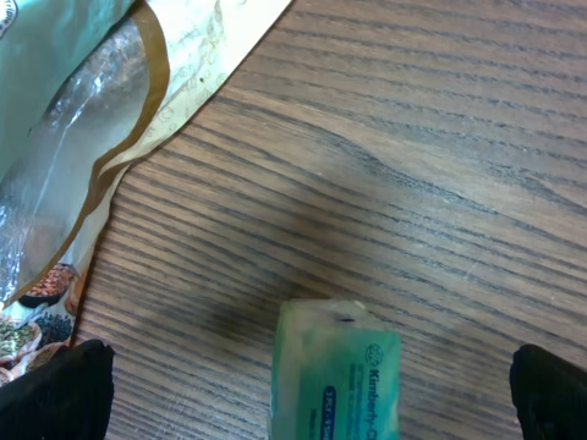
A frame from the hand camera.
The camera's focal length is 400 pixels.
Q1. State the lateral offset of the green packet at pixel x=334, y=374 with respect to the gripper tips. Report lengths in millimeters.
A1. Right 3 mm.

